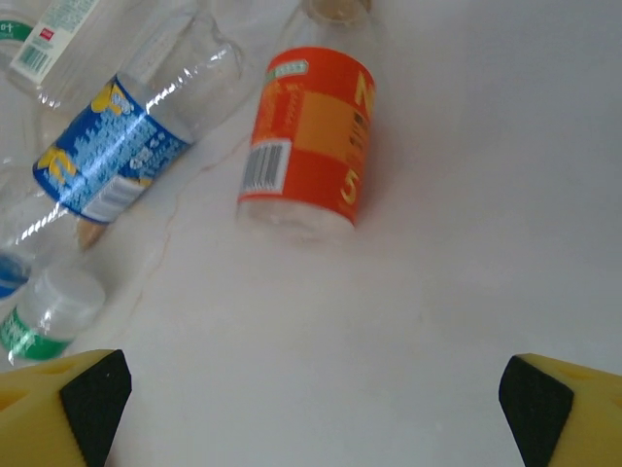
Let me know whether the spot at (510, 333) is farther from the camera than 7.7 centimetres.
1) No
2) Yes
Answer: 2) Yes
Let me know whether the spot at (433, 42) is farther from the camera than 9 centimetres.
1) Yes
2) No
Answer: 1) Yes
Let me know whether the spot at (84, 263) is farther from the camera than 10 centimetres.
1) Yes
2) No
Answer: 1) Yes
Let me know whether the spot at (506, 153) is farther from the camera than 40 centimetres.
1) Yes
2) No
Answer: 2) No
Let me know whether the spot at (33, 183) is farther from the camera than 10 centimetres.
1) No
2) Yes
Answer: 2) Yes
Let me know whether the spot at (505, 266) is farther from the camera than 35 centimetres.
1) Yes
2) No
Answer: 2) No
